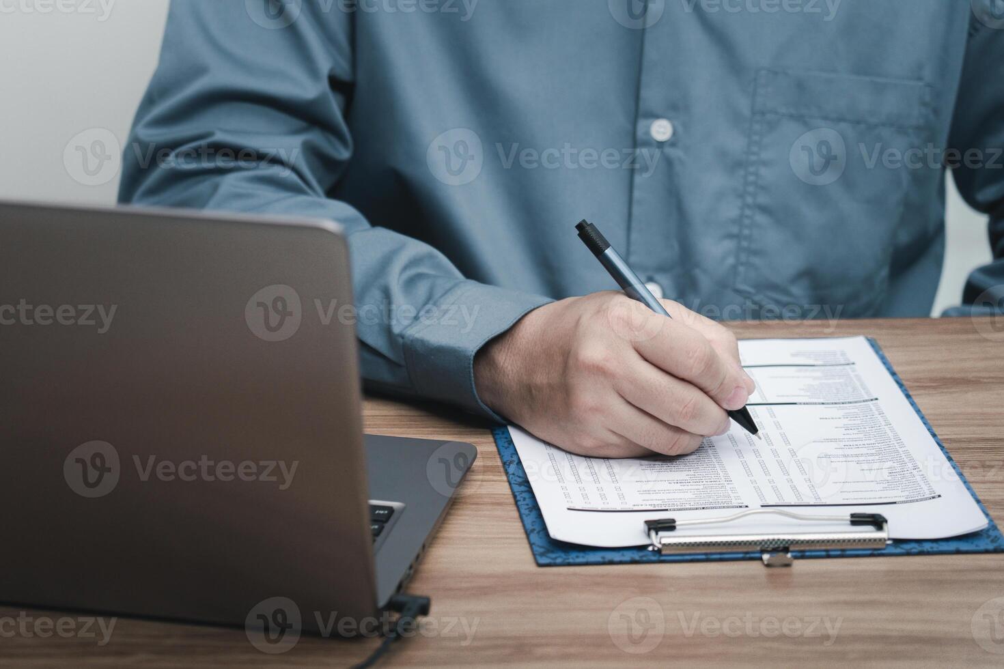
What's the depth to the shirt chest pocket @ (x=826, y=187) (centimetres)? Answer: ~95.4 cm
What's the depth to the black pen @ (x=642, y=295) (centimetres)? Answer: ~70.2 cm
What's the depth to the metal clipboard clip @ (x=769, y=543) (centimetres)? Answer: ~61.5 cm
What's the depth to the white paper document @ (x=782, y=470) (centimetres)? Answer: ~66.9 cm
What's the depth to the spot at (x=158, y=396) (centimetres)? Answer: ~51.7 cm
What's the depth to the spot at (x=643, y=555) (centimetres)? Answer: ~61.0 cm
